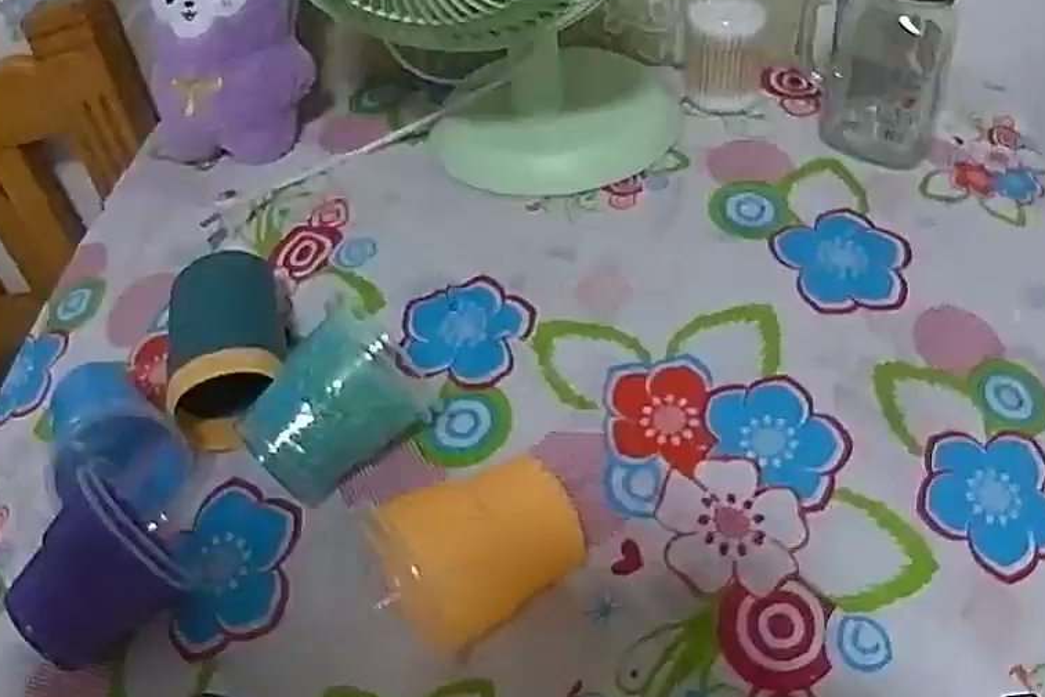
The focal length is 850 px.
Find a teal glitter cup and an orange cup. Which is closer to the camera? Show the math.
Teal glitter cup: pixel (342, 396), depth ~ 36.3 cm
Orange cup: pixel (472, 546), depth ~ 31.4 cm
Comparison: 31.4 < 36.3
Answer: orange cup
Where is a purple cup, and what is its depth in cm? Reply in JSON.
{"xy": [96, 577], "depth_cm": 31.6}
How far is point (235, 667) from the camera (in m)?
0.348
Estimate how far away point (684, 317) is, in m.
0.458
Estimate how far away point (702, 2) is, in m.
0.538
